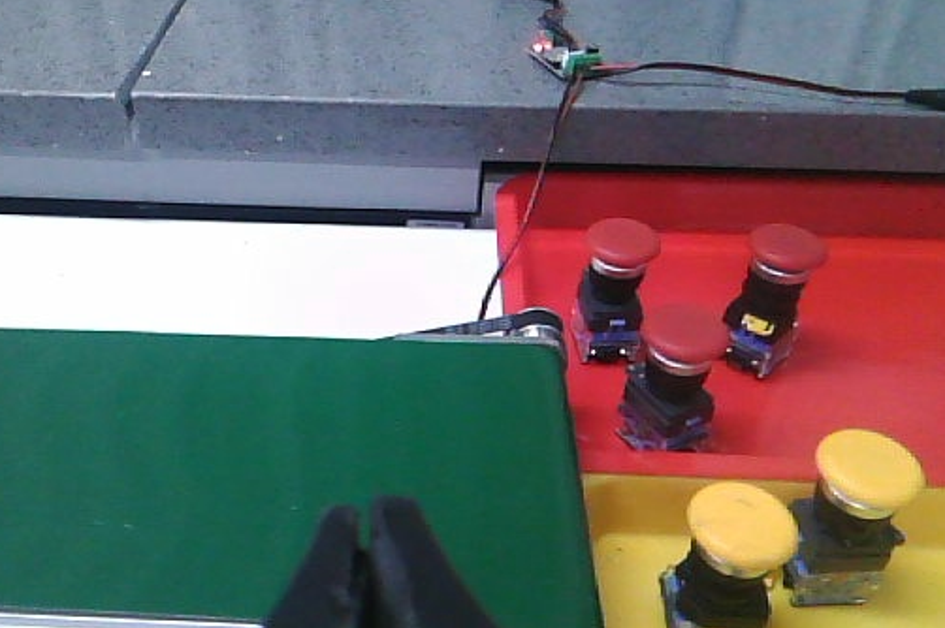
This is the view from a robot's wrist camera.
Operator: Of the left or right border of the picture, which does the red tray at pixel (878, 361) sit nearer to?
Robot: right
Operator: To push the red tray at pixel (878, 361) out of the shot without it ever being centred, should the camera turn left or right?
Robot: left
